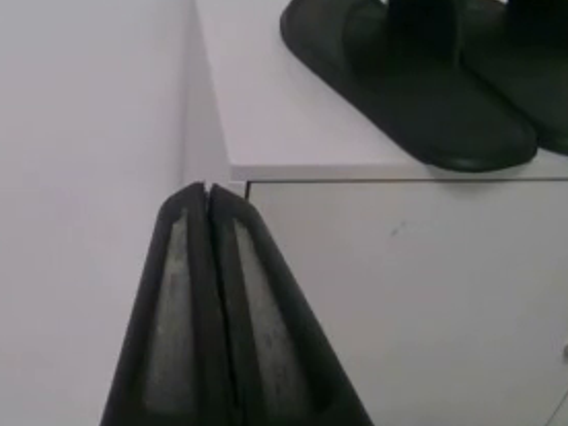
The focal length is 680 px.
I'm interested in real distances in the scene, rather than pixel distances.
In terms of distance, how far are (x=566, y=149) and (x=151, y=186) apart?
34.3cm

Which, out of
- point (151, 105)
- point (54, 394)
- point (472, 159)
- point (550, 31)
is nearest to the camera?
point (472, 159)

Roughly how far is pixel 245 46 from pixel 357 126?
0.313 feet

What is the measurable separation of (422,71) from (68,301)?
0.425 m

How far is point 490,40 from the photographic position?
38.3 cm

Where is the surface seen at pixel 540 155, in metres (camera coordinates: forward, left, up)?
(0.318, -0.109, 0.025)

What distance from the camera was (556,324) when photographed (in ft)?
1.267

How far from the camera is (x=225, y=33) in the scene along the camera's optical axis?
15.08 inches

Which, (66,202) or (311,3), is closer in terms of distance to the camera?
(311,3)

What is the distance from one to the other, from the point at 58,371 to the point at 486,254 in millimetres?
508

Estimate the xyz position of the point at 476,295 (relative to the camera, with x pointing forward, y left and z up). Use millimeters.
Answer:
(357, -93, -42)

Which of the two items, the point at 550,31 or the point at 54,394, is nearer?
the point at 550,31

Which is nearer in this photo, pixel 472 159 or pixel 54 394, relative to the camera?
pixel 472 159

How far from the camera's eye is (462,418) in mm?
431

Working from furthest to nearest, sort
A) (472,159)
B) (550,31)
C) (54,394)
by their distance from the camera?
(54,394), (550,31), (472,159)

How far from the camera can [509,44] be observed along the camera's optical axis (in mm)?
380

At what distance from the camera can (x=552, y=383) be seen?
0.423 meters

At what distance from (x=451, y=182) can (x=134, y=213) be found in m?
0.341

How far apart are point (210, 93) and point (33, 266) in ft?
1.128

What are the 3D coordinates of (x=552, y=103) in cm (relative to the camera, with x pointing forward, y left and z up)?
(33.2, -11.8, 4.9)

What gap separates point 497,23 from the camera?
15.83 inches

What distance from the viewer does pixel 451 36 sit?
0.357m

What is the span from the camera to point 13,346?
65.3cm
